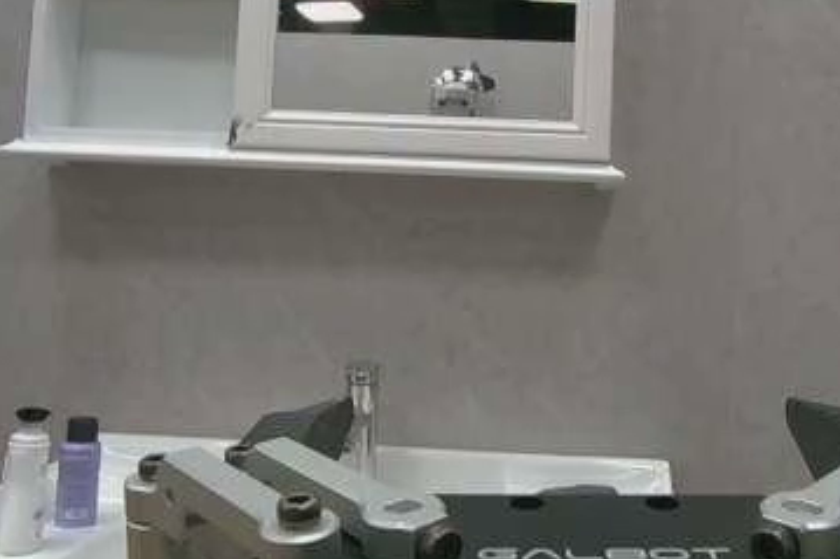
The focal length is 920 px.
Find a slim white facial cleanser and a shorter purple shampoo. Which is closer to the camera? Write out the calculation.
Slim white facial cleanser: pixel (22, 480), depth: about 92.0 cm
Shorter purple shampoo: pixel (80, 468), depth: about 102.2 cm
Compare the depths: 92.0 < 102.2
Answer: slim white facial cleanser
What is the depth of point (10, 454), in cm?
91.8
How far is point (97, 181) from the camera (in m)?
1.225
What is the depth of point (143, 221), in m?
1.221
